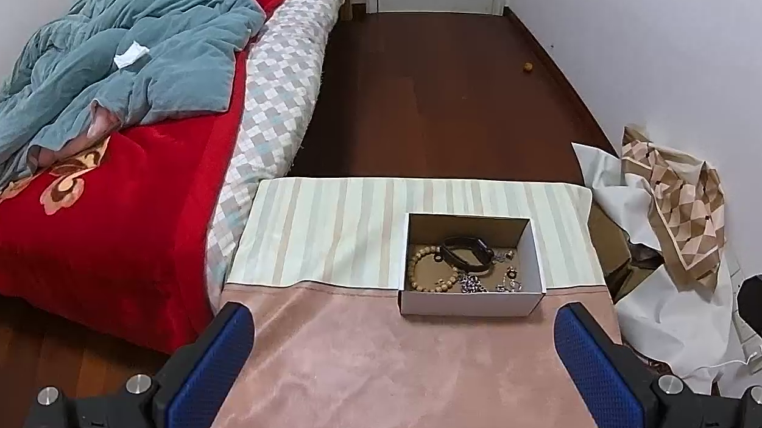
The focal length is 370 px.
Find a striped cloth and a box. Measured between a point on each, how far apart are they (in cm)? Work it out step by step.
Striped cloth: at (339, 232), depth ≈ 56.9 cm
Box: at (424, 229), depth ≈ 53.0 cm
Difference across the image ≈ 12.8 cm
Depth difference = 56.9 − 53.0 = 3.9 cm
Total distance = √(difference across the image² + depth difference²) = √(12.8² + 3.9²) = 13.4 cm
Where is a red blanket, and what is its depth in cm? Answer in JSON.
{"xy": [116, 262], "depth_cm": 47.5}
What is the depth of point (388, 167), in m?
1.299
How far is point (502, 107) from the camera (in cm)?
155.9
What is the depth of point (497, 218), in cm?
50.4
